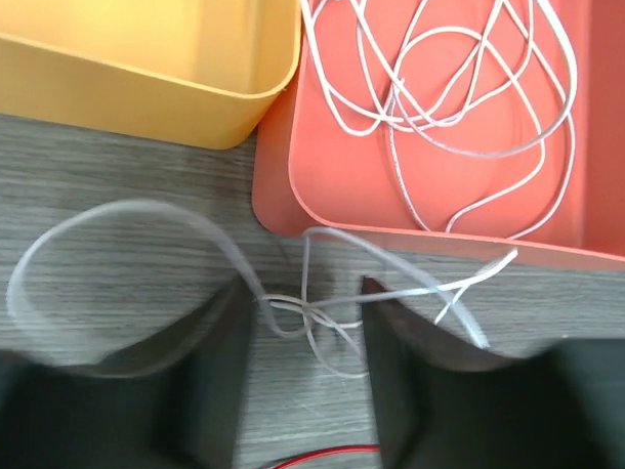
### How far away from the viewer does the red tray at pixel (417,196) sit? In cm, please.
18.3 centimeters.

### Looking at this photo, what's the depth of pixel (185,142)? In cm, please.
14.5 centimeters.

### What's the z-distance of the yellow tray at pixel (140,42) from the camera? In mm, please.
149 millimeters.

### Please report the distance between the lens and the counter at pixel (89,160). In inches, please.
5.6 inches.

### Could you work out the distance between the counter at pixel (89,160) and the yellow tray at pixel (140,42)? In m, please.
0.048 meters.

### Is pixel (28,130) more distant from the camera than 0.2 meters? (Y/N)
N.

